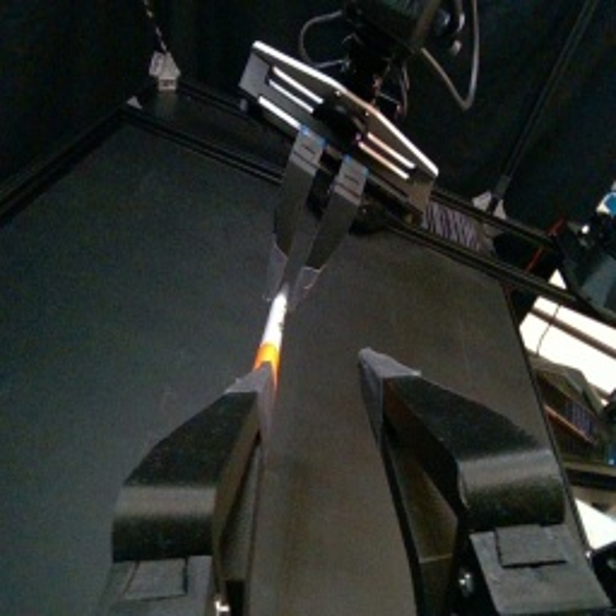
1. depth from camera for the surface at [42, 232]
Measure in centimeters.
approx. 48.0 centimeters
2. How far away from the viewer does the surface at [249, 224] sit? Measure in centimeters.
approx. 61.0 centimeters
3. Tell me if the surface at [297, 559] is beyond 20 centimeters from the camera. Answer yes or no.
yes
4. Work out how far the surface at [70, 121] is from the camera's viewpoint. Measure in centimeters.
approx. 59.4 centimeters
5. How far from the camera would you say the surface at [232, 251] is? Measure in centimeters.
approx. 56.0 centimeters
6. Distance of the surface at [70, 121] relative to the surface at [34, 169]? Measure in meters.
approx. 0.105 meters
